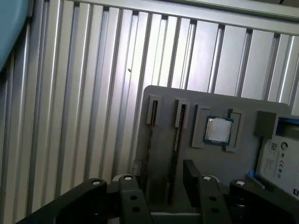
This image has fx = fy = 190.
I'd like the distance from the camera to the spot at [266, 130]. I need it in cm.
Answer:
23.2 cm.
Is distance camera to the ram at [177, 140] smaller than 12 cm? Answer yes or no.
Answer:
No.
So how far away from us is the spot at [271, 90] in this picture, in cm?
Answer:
26.0 cm.
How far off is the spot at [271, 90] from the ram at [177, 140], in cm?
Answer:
15.2 cm.
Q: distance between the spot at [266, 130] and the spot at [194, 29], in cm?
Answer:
16.4 cm.
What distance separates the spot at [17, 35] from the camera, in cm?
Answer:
22.5 cm.
